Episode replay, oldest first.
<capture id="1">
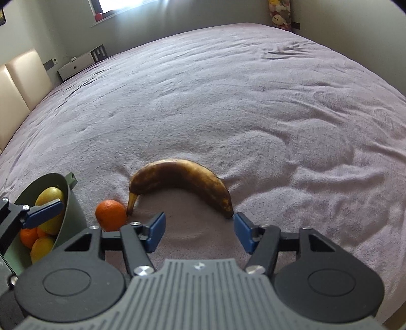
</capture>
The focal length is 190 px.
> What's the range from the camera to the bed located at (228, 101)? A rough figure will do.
37 centimeters.
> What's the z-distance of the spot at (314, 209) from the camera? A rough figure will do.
20 centimeters.
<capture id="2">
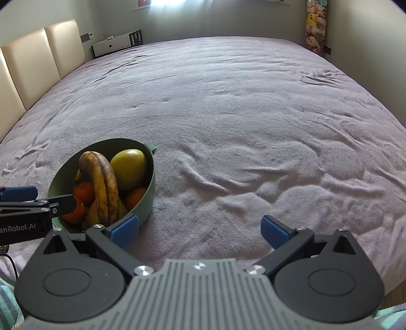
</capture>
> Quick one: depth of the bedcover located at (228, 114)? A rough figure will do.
46 centimeters.
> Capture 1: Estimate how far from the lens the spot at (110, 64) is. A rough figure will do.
105 centimeters.
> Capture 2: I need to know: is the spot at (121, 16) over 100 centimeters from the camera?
Yes.
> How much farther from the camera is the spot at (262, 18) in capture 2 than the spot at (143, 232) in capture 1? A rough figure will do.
152 centimeters.
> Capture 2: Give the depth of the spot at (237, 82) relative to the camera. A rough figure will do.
59 centimeters.
